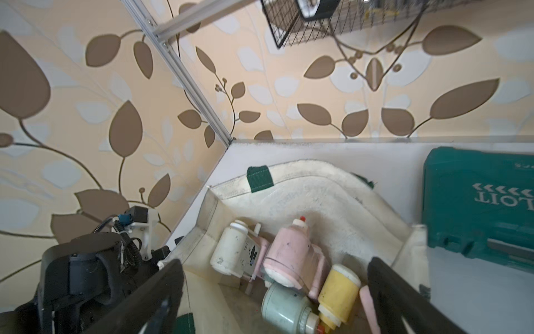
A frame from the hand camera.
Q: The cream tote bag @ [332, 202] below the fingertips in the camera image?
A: No.
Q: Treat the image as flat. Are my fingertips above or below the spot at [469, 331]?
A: In the image, the fingertips are above the spot at [469, 331].
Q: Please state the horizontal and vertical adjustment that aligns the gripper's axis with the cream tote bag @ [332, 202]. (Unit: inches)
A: Move the gripper 4.0 inches to the right and 3.8 inches down.
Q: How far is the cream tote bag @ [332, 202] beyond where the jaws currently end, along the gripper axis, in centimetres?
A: Around 18.3 centimetres forward.
